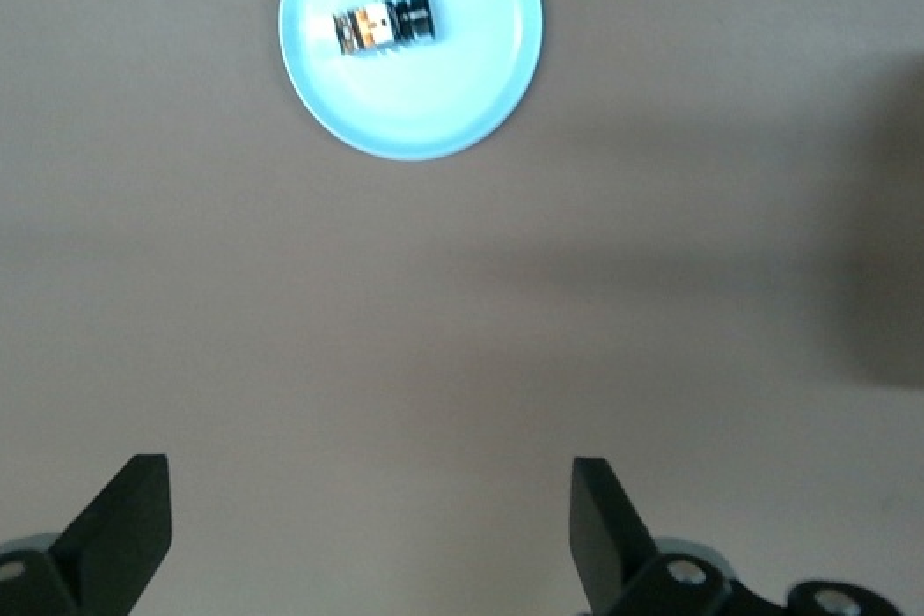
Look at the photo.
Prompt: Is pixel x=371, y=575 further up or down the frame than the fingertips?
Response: Down

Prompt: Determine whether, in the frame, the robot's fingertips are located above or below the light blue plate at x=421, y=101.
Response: Below

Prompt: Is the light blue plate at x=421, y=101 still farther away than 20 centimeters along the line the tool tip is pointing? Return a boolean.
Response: True

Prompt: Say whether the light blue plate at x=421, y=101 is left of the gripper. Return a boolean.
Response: False

